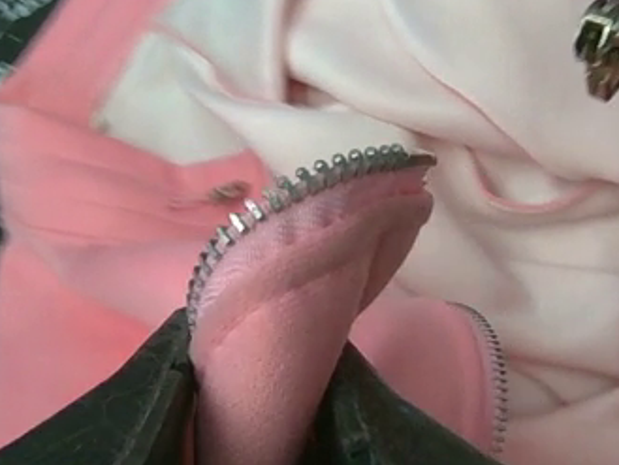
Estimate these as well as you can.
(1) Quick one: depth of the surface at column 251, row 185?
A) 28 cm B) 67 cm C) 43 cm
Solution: C)
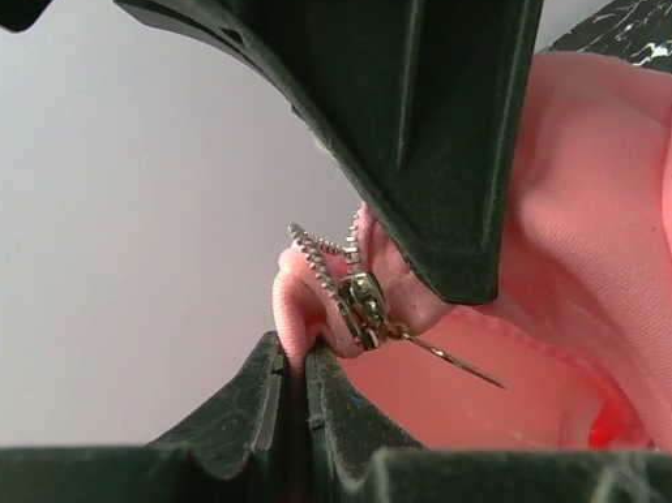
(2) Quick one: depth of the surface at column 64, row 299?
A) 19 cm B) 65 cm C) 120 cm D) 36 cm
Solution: B)
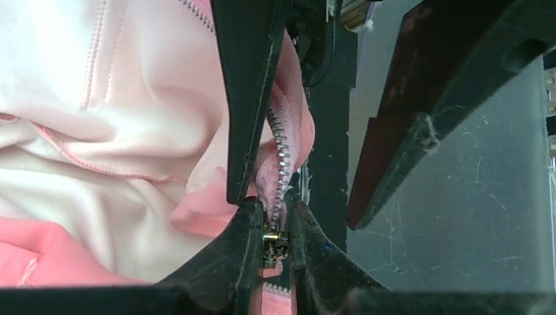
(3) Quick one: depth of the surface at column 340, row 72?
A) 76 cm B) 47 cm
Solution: B)
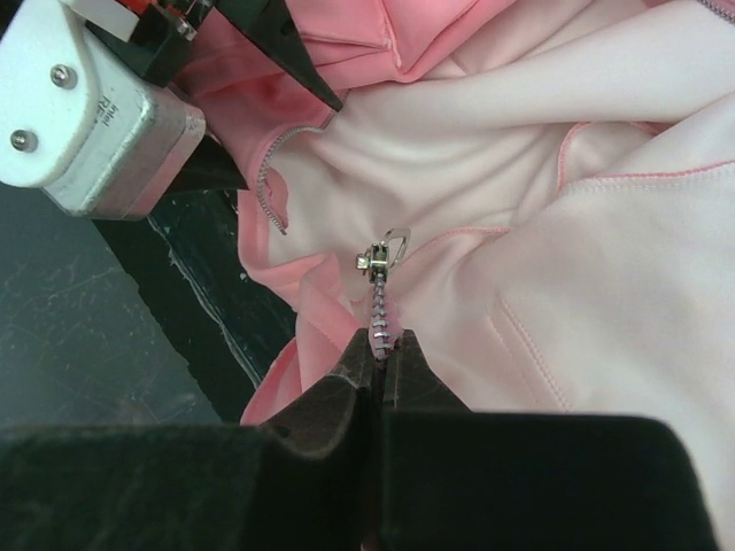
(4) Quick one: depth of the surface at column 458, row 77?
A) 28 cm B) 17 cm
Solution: A)
